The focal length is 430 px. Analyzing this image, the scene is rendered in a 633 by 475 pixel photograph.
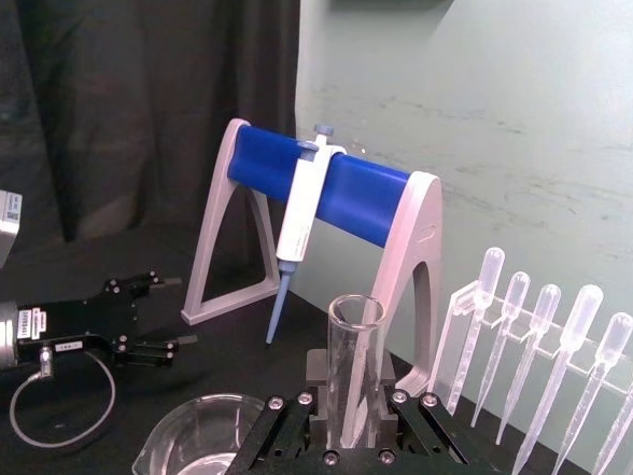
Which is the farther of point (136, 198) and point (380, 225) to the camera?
point (136, 198)

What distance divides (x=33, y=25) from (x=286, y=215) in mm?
537

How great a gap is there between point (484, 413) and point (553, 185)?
37.0cm

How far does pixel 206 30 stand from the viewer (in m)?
0.77

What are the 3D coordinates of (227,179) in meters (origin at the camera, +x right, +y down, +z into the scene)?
(-0.115, -0.075, 0.546)

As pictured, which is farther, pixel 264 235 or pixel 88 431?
pixel 264 235

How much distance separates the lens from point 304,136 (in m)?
0.98

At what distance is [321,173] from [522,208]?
17.11 inches

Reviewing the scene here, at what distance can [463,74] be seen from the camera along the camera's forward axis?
2.304 feet

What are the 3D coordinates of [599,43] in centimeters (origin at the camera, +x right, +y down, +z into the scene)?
(38.6, -26.5, 56.9)

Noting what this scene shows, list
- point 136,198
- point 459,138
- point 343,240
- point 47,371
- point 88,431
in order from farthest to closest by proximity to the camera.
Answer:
point 343,240 > point 136,198 > point 459,138 > point 88,431 > point 47,371

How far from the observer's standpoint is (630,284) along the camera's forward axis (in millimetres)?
615

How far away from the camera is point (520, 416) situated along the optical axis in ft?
2.50

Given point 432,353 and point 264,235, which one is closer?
point 432,353

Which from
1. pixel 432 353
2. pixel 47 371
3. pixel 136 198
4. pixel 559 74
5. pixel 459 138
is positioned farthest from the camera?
pixel 136 198

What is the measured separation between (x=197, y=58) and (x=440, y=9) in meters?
0.44

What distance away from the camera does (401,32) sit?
29.79 inches

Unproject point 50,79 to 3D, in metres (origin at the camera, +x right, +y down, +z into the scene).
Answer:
(-0.425, -0.253, 0.665)

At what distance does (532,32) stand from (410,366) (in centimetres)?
51.7

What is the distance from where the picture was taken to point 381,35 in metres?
0.78

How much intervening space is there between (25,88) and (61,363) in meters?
0.43

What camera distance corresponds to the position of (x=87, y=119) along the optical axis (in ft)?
2.37

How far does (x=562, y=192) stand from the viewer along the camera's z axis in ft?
2.12
